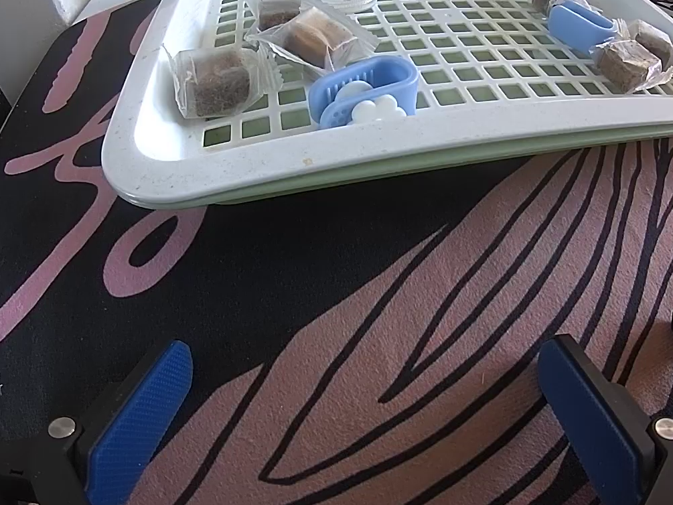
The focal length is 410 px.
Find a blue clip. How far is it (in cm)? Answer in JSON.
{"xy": [391, 76], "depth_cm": 14.3}
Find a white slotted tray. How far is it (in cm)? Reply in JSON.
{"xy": [502, 88], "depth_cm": 16.8}
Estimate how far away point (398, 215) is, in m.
0.142
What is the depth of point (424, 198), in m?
0.146
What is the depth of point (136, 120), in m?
0.121
